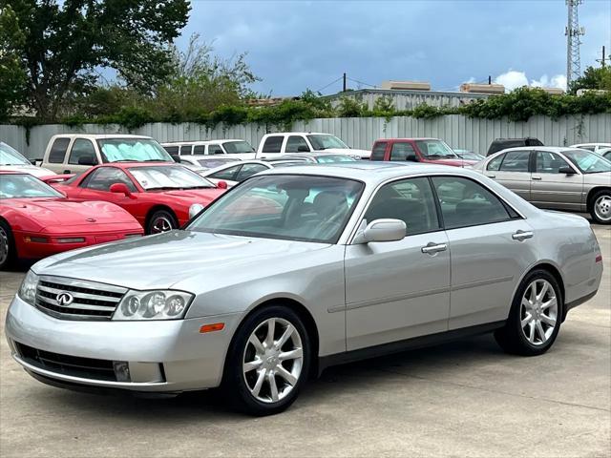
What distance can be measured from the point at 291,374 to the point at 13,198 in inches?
321

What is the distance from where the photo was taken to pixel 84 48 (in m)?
47.8

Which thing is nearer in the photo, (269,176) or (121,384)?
(121,384)

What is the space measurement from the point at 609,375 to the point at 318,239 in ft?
8.00

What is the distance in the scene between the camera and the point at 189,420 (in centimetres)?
594

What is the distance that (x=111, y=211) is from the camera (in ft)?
43.2

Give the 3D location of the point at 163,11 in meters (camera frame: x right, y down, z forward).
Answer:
(-6.97, -10.68, 49.41)

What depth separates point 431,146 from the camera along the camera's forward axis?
27125 mm

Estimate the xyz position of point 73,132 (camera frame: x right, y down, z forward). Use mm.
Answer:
(-9833, -4099, 42500)

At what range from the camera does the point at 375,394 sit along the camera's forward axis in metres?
6.60

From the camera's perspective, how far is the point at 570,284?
8.09m

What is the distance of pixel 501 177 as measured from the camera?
21656 millimetres

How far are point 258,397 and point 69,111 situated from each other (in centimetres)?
4853

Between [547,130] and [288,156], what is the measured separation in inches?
397

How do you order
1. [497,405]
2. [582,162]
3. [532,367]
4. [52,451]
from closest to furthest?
[52,451] → [497,405] → [532,367] → [582,162]

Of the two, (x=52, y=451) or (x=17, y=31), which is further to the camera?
(x=17, y=31)

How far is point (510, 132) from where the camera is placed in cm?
3297

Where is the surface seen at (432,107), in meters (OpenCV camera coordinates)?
(4.40, -4.21, 34.72)

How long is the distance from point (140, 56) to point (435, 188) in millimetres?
44798

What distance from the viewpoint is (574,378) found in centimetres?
720

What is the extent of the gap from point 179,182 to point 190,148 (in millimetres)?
16379

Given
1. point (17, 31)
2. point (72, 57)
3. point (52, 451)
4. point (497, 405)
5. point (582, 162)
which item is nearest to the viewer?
point (52, 451)
